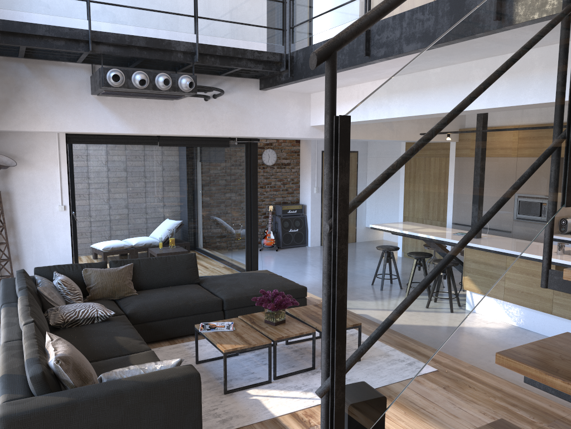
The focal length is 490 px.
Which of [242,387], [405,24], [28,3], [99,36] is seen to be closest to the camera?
[242,387]

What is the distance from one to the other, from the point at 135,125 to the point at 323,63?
7.60 feet

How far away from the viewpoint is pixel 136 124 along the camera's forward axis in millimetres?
5846

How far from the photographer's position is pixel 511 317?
593 centimetres

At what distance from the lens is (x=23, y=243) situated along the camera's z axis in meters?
5.75

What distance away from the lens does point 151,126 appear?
233 inches

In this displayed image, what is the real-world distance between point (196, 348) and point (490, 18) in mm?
3672

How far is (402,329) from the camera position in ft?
3.77

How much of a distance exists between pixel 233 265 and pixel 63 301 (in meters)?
3.17

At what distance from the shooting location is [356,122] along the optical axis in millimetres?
1018

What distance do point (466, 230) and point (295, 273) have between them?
7.35m

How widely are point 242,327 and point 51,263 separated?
3.03 meters

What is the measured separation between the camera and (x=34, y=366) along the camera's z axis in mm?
2587

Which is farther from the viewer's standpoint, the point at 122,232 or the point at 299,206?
the point at 299,206

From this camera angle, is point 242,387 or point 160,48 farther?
point 160,48

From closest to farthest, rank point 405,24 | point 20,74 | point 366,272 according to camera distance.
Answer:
point 366,272 → point 405,24 → point 20,74

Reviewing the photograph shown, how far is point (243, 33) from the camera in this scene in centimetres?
559

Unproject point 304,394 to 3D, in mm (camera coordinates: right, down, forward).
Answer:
(145, 1299, 3729)

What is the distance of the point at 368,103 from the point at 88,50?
4.62 meters

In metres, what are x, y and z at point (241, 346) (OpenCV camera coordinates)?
(-0.34, 0.94, 3.75)

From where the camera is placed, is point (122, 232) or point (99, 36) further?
point (122, 232)

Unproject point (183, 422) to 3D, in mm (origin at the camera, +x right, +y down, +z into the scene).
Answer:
(-567, 1115, 2756)

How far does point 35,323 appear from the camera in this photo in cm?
333
